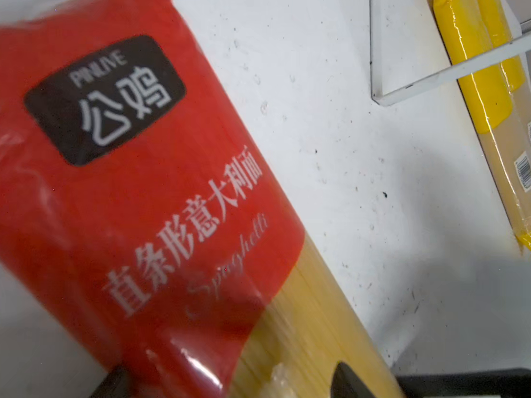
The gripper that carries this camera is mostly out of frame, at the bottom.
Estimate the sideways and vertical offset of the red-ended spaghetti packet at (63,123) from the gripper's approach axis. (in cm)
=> Go 4.1 centimeters left and 6.6 centimeters up.
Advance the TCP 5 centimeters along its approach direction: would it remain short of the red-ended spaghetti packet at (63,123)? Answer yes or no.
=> No
